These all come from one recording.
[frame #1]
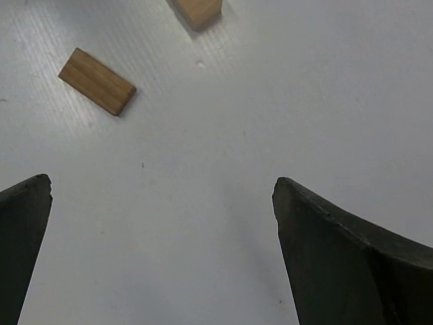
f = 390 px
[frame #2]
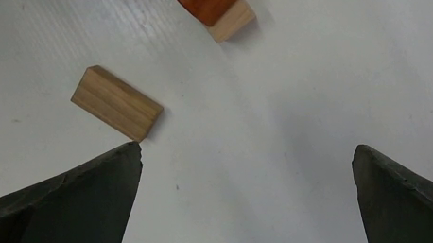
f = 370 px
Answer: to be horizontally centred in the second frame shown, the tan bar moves right.
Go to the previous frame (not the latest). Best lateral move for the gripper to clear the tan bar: right.
